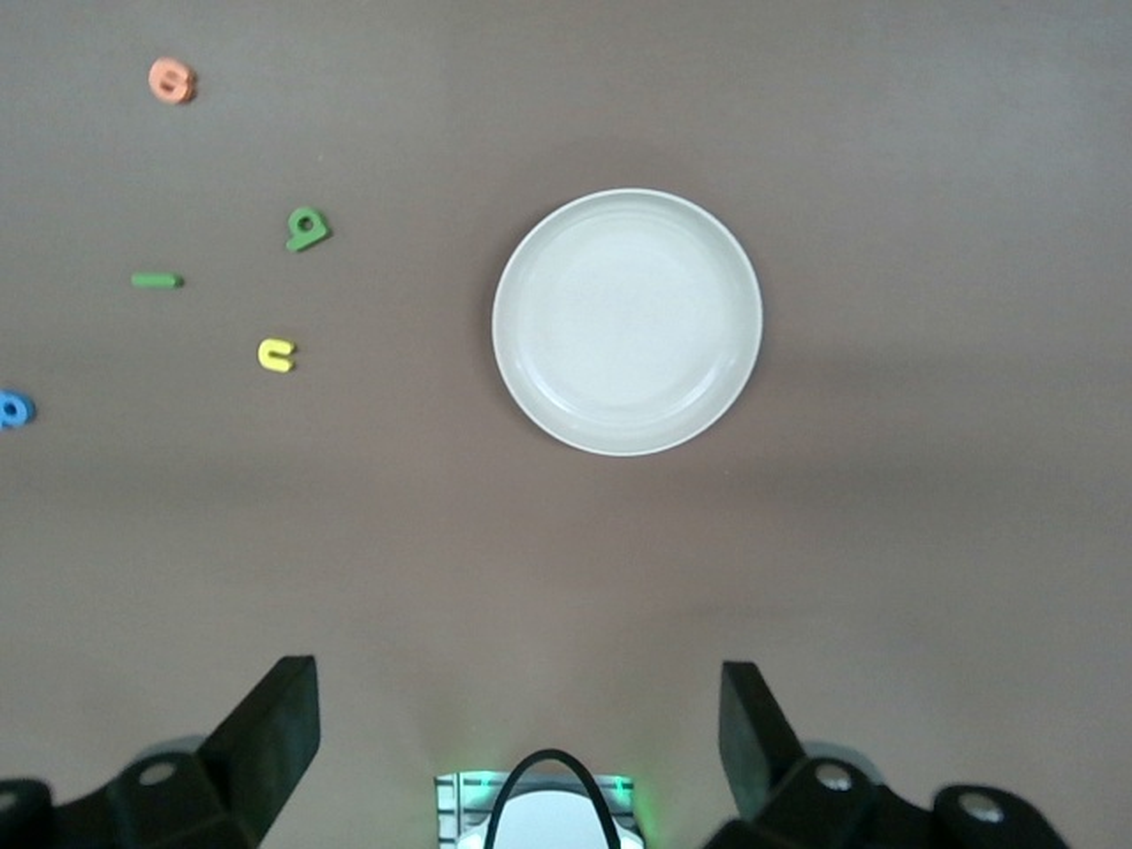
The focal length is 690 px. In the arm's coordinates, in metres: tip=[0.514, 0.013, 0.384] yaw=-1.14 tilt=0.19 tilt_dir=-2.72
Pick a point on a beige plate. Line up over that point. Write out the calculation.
Beige plate: at (628, 322)
Going straight down, the gripper lands at: (551, 356)
Offset right in the picture: about 0.060 m
Offset up in the picture: about 0.024 m
Picture right, in the arm's axes = (cos(yaw), sin(yaw)) = (cos(-1.14), sin(-1.14)) = (0.418, -0.909)
Picture up, in the arm's axes = (-sin(yaw), cos(yaw)) = (0.909, 0.418)
Move = offset right * picture right + offset up * picture up = 0.060 * (0.418, -0.909) + 0.024 * (0.909, 0.418) = (0.047, -0.045) m
Goal = tip + move = (0.514, 0.013) + (0.047, -0.045) = (0.561, -0.032) m
Length of the move = sqrt(0.047^2 + (-0.045)^2) = 0.065 m
Lined up to begin with (within 0.02 m)? 0.065 >= 0.02, so no
